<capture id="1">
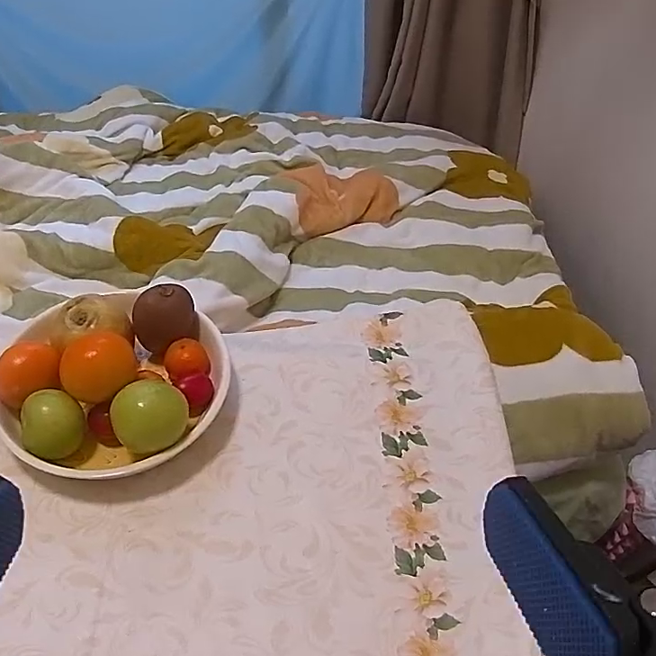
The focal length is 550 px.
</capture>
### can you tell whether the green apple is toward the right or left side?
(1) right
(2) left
(2) left

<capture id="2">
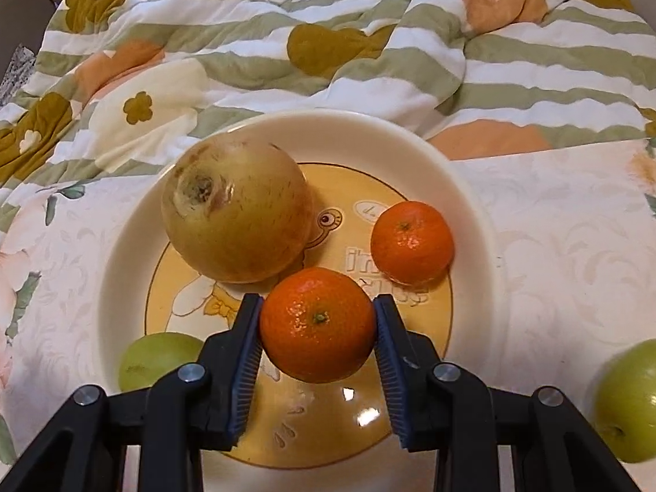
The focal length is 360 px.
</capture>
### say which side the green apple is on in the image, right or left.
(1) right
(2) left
(2) left

